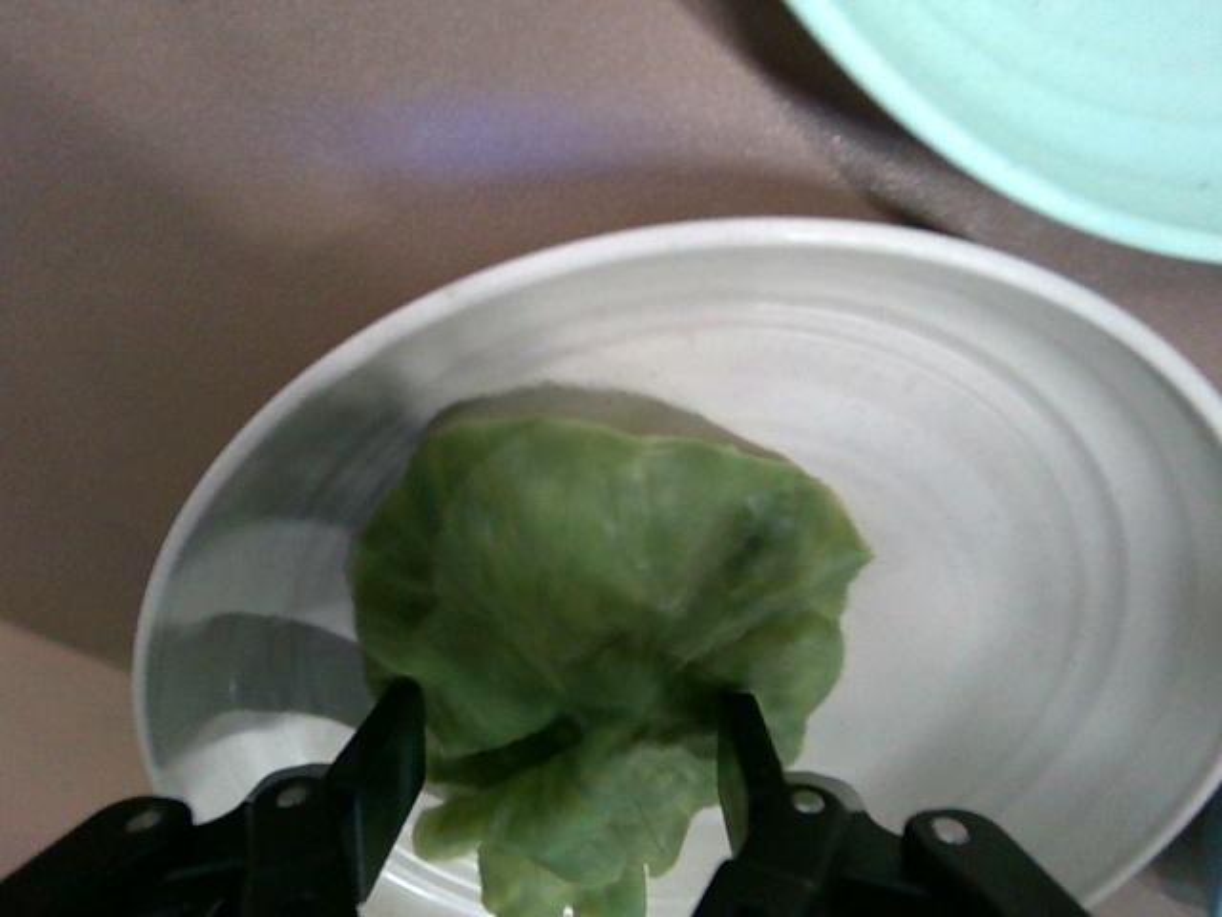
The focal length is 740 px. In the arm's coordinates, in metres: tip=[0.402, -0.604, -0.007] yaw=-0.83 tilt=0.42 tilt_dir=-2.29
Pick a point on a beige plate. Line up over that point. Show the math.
Beige plate: pixel (1070, 575)
Where the gripper would land: (570, 746)
Offset right in the image ~ 0.096 m
Offset up in the image ~ 0.047 m
Image right, in the arm's axes = (cos(yaw), sin(yaw)) = (cos(-0.83), sin(-0.83)) = (0.675, -0.738)
Image up, in the arm's axes = (-sin(yaw), cos(yaw)) = (0.738, 0.675)
Move = offset right * image right + offset up * image up = 0.096 * (0.675, -0.738) + 0.047 * (0.738, 0.675) = (0.099, -0.039) m
Goal = tip + move = (0.402, -0.604) + (0.099, -0.039) = (0.501, -0.643) m
Distance to move = sqrt(0.099**2 + (-0.039)**2) = 0.106 m
Lined up before moving (within 0.02 m)? 0.106 >= 0.02, so no
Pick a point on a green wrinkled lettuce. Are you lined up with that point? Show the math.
Green wrinkled lettuce: pixel (594, 575)
Where the gripper would land: (570, 746)
Offset right in the image ~ 0.007 m
Offset up in the image ~ 0.061 m
Image right, in the arm's axes = (cos(yaw), sin(yaw)) = (cos(-0.83), sin(-0.83)) = (0.675, -0.738)
Image up, in the arm's axes = (-sin(yaw), cos(yaw)) = (0.738, 0.675)
Move = offset right * image right + offset up * image up = 0.007 * (0.675, -0.738) + 0.061 * (0.738, 0.675) = (0.050, 0.036) m
Goal = tip + move = (0.402, -0.604) + (0.050, 0.036) = (0.452, -0.568) m
Distance to move = sqrt(0.050**2 + 0.036**2) = 0.062 m
Lined up (within 0.02 m)? 0.062 >= 0.02, so no
